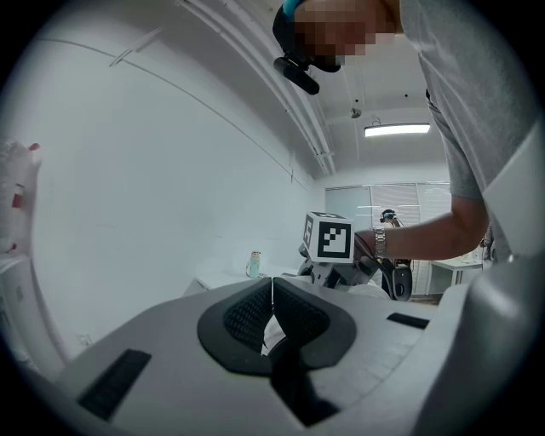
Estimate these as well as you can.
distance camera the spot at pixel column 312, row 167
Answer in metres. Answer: The camera is 3.12 meters from the spot at pixel column 312, row 167.
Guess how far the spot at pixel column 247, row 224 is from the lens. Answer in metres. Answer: About 1.26 meters from the camera.
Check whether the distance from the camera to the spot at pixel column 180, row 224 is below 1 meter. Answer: yes
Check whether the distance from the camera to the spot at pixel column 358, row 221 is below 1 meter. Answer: no
